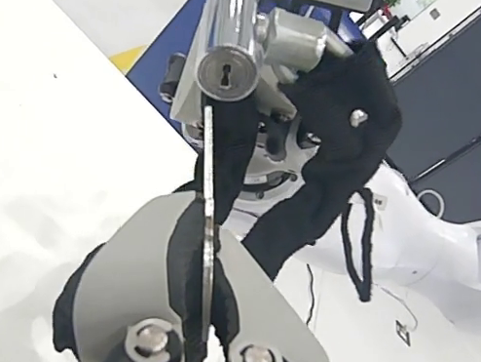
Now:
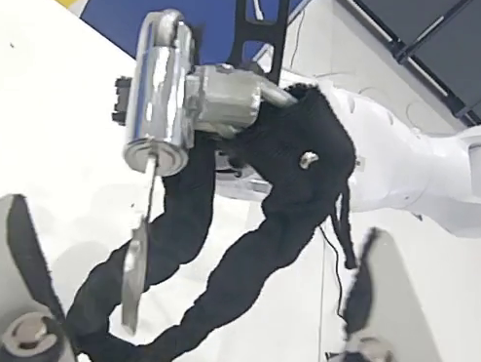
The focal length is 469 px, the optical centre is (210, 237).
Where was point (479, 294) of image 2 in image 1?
out of view
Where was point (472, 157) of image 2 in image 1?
[480, 247]
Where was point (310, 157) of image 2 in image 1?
[359, 116]
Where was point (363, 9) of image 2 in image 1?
hidden
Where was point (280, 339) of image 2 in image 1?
out of view
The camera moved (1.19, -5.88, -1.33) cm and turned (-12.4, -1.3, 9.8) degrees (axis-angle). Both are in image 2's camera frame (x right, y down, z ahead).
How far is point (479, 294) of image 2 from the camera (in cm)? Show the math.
Match in image 1: out of view, so can't triangulate
Depth ~ 279.4 cm
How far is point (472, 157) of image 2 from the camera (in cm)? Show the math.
Match in image 1: (480, 247)
Lens distortion: too large to triangulate
Depth ~ 45.5 cm
